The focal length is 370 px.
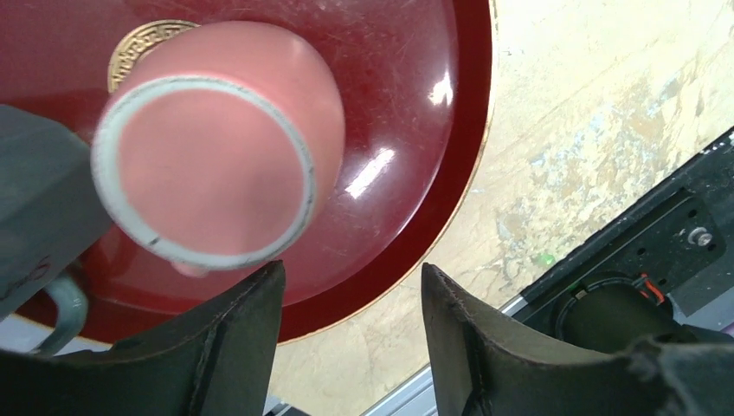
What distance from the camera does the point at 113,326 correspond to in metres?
0.22

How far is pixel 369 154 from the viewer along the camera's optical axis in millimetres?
212

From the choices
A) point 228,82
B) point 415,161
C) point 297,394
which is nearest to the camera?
point 228,82

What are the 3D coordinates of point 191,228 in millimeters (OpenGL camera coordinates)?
(-52, -5, -105)

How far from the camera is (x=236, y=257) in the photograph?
11.1cm

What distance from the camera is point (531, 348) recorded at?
7.0 cm

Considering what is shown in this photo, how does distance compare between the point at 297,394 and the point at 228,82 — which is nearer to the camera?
the point at 228,82

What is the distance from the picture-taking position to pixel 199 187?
0.10 meters

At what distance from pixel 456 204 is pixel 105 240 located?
20.4 centimetres

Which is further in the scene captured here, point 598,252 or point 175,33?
point 598,252

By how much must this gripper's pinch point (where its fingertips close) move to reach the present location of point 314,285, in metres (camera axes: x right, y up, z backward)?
(-0.031, -0.025, -0.099)

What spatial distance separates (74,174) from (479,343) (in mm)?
193

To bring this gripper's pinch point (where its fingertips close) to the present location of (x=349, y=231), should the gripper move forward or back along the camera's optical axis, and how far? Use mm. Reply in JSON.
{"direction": "forward", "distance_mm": 84}

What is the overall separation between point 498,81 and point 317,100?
0.437ft

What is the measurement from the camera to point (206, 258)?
0.11 meters

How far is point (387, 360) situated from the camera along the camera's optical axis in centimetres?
29.1

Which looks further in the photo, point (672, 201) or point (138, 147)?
point (672, 201)

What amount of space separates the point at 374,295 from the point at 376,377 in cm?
10.5

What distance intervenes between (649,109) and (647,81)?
1.8 cm

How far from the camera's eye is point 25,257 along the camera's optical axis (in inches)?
5.72

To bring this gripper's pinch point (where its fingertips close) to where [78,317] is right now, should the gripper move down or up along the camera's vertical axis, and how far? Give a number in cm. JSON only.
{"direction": "down", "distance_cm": 3.5}

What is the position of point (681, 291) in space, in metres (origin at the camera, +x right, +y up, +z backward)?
(0.243, -0.063, -0.289)

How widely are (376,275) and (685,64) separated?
0.22m

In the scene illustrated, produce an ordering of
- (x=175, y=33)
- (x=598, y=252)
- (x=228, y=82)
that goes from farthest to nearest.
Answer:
(x=598, y=252)
(x=175, y=33)
(x=228, y=82)

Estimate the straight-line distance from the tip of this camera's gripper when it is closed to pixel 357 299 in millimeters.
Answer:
92

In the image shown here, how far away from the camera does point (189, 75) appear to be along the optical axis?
0.09 metres

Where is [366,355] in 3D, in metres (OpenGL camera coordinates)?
(-0.005, -0.111, -0.285)
